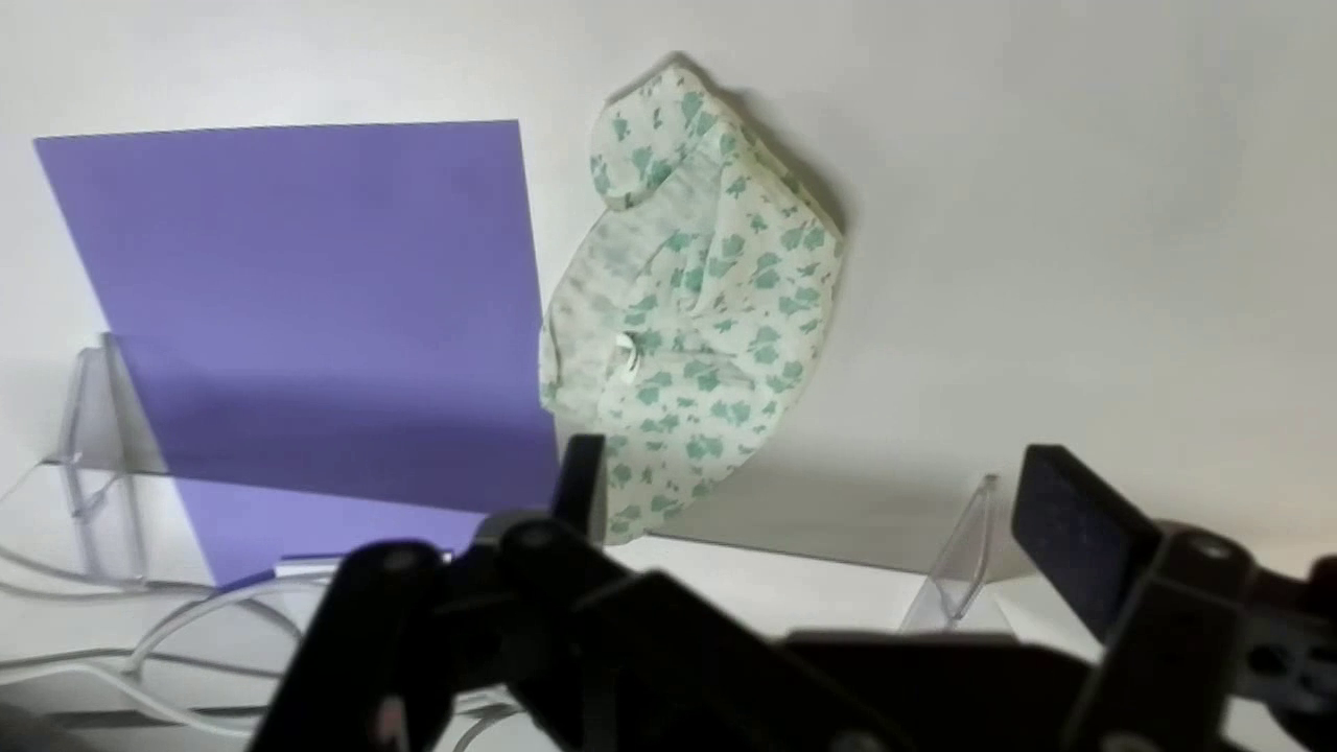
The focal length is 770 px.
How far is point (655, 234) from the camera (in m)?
0.456
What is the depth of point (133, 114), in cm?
41.0
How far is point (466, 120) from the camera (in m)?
0.429
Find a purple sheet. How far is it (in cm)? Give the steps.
Location: (313, 302)
Opposite edges: (125, 363), (539, 313)
Size in the image = √((539 − 125)² + (363 − 313)²) = 417 px
Real size ≈ 25.7 cm
Depth = focal length × real size / size in the image = 770 × 25.7 / 417 = 47.5 cm
